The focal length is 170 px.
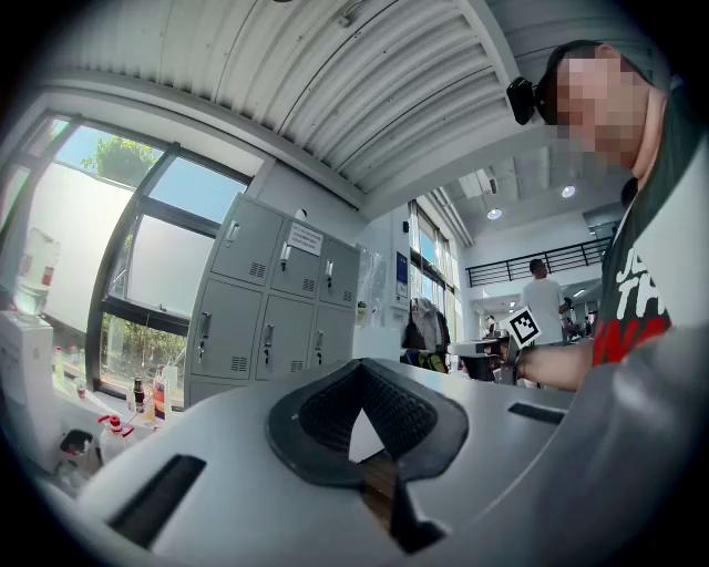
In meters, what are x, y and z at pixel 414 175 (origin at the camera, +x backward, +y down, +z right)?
(-1.455, -1.062, 0.592)

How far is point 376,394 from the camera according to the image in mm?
89

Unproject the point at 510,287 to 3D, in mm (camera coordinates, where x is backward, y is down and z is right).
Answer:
(-4688, 190, 5467)

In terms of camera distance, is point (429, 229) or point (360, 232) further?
point (429, 229)

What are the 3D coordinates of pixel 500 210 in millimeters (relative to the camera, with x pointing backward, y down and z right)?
(-4317, -2375, 4827)

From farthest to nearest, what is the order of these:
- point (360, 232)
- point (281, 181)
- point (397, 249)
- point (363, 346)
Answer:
point (397, 249) > point (360, 232) > point (281, 181) > point (363, 346)

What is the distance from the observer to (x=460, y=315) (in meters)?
4.905

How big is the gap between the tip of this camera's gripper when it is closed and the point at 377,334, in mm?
1161

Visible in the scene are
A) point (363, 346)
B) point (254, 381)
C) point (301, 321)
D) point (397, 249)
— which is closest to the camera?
point (254, 381)

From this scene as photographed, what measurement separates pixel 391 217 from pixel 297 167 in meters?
1.646

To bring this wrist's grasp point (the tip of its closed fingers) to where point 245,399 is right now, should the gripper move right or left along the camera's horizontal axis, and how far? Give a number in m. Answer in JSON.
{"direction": "left", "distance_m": 0.055}

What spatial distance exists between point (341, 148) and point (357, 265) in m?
1.247

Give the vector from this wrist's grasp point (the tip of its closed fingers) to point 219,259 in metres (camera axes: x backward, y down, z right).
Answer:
(-0.534, -0.156, -0.627)

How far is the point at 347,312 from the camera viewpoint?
43.25 inches

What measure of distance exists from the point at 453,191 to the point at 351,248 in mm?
4998

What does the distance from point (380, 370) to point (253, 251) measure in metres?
0.870

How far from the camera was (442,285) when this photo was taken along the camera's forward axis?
14.827ft

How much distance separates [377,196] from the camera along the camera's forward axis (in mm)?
1840

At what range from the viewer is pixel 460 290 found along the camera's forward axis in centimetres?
515.1

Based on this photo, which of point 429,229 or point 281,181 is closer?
point 281,181

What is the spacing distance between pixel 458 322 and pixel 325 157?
5.652 m

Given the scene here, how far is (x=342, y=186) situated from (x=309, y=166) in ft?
1.432

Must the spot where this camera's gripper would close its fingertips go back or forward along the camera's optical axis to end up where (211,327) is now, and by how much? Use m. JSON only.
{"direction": "forward", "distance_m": 0.467}

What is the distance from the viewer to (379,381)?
3.39 inches

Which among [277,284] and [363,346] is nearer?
[277,284]

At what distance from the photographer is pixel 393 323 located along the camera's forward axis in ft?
7.141

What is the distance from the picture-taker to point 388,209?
189.8cm
